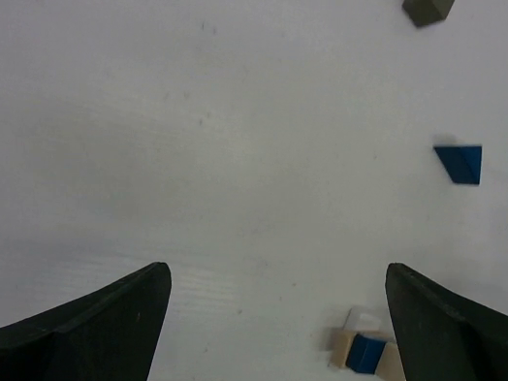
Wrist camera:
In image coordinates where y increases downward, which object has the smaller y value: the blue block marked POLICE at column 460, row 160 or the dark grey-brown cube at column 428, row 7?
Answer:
The dark grey-brown cube
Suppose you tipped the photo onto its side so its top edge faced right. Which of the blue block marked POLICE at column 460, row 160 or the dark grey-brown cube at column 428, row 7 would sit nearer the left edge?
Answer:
The blue block marked POLICE
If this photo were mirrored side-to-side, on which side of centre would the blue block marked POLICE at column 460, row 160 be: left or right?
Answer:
Left
